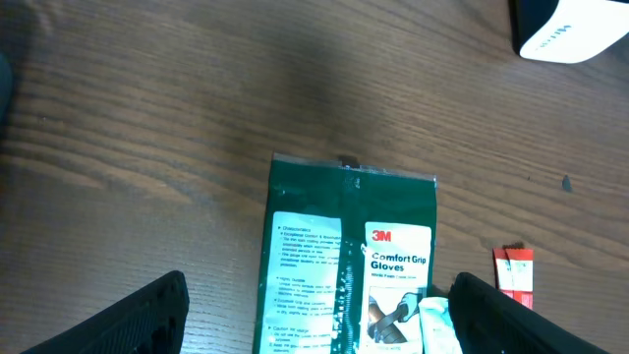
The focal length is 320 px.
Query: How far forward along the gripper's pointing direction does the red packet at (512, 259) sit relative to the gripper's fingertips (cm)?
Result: Estimated 14.4 cm.
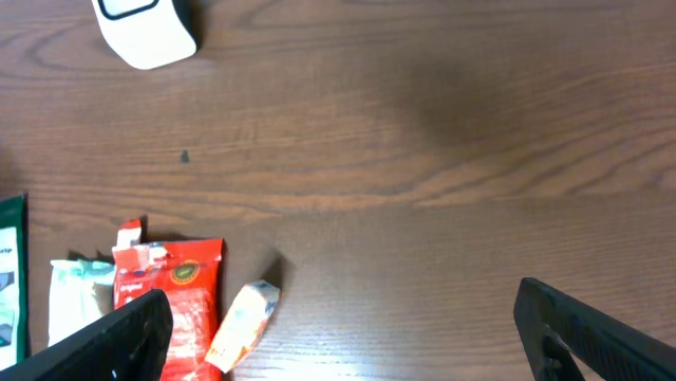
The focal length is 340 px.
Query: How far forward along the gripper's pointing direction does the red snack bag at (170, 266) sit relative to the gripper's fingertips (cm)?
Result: Estimated 21.5 cm.
